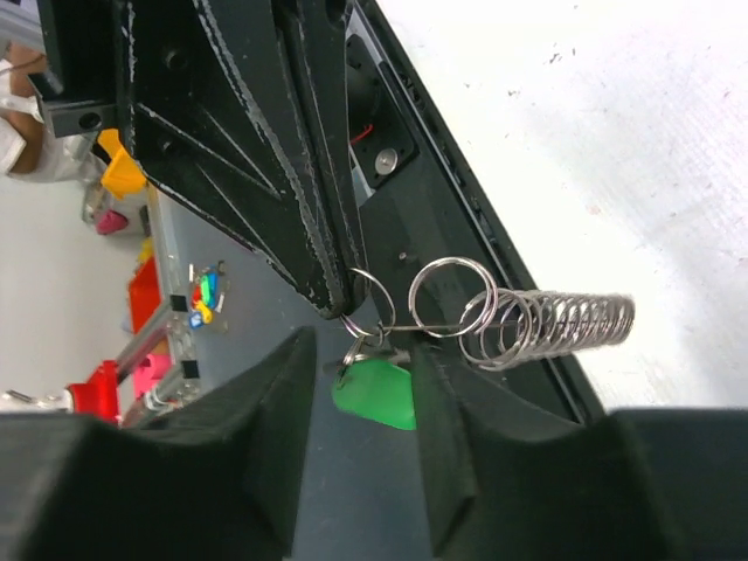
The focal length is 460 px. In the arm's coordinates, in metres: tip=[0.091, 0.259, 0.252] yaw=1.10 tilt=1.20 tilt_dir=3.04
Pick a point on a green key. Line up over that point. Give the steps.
Green key: at (375, 392)
Going straight down, the gripper lands at: (603, 352)
Error right in the picture ≈ 0.011 m (as if seen from straight overhead; perspective puts the point's pixel left of the landing spot)
Error up in the picture ≈ -0.017 m
Picture right, in the arm's axes = (cos(yaw), sin(yaw)) = (cos(1.10), sin(1.10)) = (0.454, 0.891)
Picture up, in the arm's axes = (-sin(yaw), cos(yaw)) = (-0.891, 0.454)
Move = error right × picture right + error up × picture up = 0.011 × (0.454, 0.891) + (-0.017) × (-0.891, 0.454) = (0.020, 0.002) m
Target = tip + move = (0.091, 0.259) + (0.020, 0.002) = (0.111, 0.261) m
Length of the move = √(0.020² + 0.002²) = 0.02010 m
Lined up already (within 0.02 m)? 0.02010 ≥ 0.02, so no
